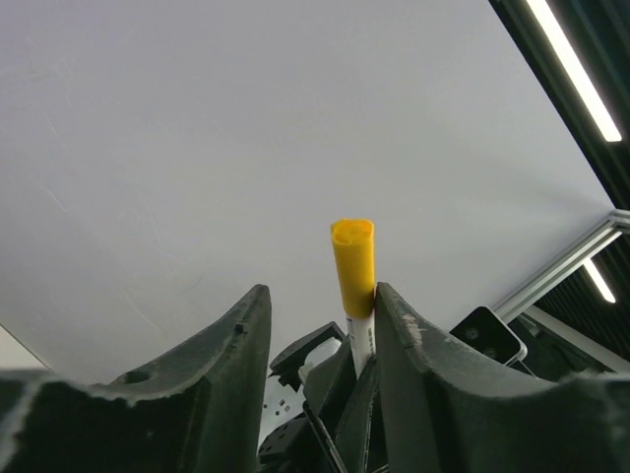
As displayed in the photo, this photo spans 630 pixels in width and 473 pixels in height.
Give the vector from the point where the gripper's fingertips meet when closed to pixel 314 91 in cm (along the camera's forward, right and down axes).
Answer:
(54.7, -0.3, -25.7)

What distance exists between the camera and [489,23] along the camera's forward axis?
27.48 inches

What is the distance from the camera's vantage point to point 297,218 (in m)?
0.735

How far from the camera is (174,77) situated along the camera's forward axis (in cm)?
67.7

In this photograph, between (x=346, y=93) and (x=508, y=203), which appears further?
(x=508, y=203)

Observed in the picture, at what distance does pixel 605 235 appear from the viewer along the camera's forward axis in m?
0.776

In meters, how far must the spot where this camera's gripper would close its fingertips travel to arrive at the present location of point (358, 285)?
0.024

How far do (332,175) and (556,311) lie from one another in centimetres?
473.1

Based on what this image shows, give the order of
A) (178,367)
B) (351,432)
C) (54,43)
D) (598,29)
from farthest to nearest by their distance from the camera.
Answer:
1. (598,29)
2. (54,43)
3. (351,432)
4. (178,367)

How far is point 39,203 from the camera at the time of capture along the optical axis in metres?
0.696

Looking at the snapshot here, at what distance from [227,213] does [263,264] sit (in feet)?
0.352

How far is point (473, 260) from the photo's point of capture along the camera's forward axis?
0.778 meters

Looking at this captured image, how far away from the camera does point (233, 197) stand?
28.32 inches

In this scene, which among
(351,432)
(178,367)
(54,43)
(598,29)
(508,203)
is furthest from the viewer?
(598,29)

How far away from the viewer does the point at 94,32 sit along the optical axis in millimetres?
655

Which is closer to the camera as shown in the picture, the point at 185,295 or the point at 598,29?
the point at 185,295

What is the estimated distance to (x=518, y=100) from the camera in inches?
28.61

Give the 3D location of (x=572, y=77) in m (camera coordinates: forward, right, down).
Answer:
(2.288, 1.421, -0.878)

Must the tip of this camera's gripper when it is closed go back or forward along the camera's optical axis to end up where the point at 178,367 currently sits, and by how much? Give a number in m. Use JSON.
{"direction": "back", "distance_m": 0.071}

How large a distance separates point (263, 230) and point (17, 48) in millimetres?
462

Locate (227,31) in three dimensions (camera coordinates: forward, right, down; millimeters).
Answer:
(669, -136, -322)

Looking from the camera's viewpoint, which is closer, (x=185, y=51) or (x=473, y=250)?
(x=185, y=51)

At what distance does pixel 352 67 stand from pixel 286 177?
21.0cm

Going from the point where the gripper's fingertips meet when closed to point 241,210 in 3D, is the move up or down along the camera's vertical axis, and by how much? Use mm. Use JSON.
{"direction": "up", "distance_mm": 63}

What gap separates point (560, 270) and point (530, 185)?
171 millimetres

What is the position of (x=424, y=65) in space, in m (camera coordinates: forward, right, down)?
(0.703, 0.183, -0.285)

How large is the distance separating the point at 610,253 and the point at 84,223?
359.3 centimetres
